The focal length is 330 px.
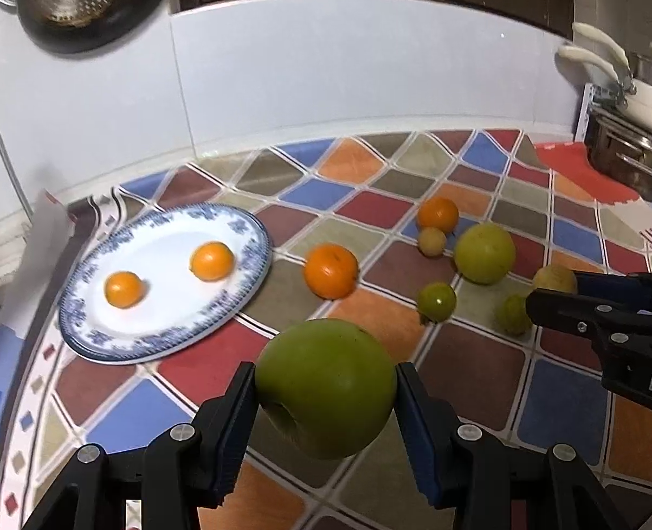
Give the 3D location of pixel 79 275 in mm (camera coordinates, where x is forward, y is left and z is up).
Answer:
(280, 257, -7)

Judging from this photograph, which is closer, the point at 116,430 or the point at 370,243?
the point at 116,430

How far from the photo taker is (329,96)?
16.16 inches

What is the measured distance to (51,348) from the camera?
0.722 feet

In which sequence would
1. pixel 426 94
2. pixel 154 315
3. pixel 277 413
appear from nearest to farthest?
pixel 277 413
pixel 154 315
pixel 426 94

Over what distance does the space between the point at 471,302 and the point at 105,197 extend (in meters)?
0.442

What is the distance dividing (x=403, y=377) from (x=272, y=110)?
1.303 feet

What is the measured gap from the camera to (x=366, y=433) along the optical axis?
89 millimetres

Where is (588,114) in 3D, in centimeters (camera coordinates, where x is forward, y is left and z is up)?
(46.1, -52.3, 31.1)

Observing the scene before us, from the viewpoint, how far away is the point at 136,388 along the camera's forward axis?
0.634ft

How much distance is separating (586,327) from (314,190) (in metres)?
0.335

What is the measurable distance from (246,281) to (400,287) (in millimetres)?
121

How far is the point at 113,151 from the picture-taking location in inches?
14.43

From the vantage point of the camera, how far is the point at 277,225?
0.339 meters

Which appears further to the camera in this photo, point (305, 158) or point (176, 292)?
point (305, 158)

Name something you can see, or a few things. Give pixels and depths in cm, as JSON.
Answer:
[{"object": "white tiled wall", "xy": [329, 78], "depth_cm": 39.5}, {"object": "blue-rimmed plate", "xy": [243, 225], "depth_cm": 32.4}, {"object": "green apple", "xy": [327, 387], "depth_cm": 8.6}]

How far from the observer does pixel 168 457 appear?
0.194 feet

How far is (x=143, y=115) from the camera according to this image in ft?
1.161
